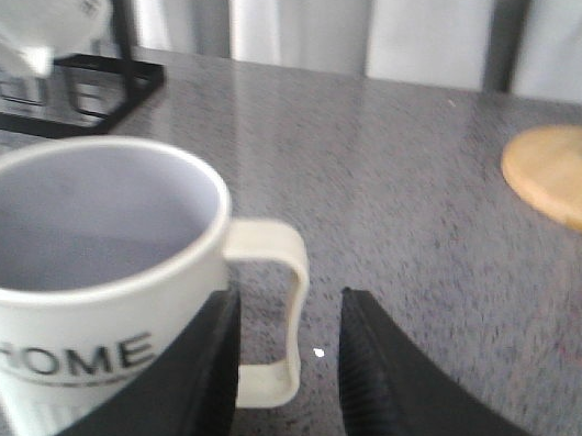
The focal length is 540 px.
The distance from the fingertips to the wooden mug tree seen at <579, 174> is 30.7cm.
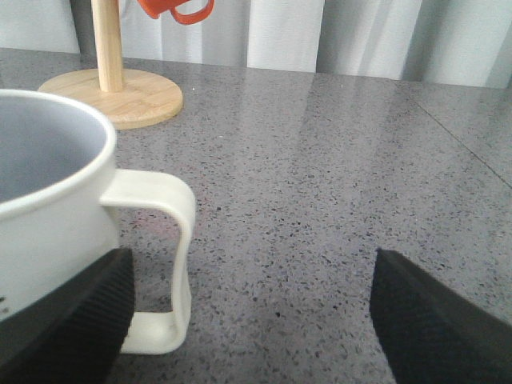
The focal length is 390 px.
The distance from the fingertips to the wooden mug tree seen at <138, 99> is 29.3cm.
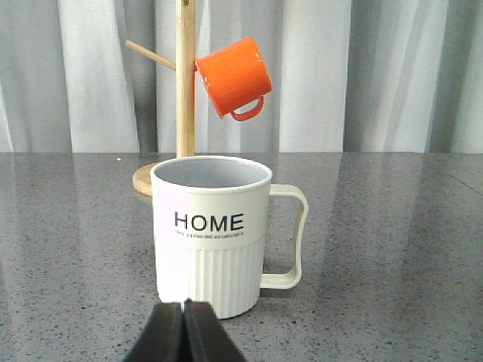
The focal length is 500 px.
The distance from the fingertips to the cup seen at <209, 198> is 19.0cm.
